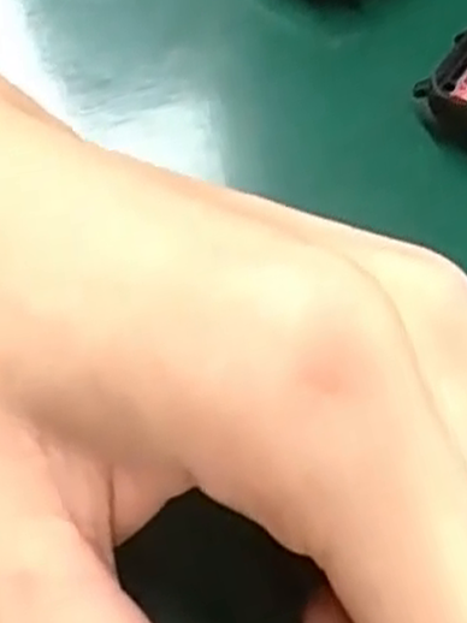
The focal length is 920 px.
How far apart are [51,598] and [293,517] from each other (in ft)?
0.11

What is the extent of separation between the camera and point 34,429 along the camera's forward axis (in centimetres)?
11.3

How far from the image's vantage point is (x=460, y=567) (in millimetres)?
90

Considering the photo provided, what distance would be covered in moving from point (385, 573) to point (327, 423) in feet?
0.05

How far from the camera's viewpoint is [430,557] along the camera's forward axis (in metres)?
0.09

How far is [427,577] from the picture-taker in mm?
91

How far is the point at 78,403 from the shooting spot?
107mm

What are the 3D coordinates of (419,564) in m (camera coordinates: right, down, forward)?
(0.019, 0.026, 0.091)

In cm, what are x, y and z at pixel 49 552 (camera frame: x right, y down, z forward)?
(-2.3, 3.0, 11.1)

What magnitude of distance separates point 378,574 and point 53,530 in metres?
0.04

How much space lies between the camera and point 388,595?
9.3cm

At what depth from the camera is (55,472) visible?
11.4 cm

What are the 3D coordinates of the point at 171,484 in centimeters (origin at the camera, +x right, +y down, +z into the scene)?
(-0.7, 2.1, 10.9)

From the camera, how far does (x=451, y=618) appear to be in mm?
91

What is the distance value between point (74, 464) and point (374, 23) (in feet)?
0.59

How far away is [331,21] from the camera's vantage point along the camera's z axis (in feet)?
0.84
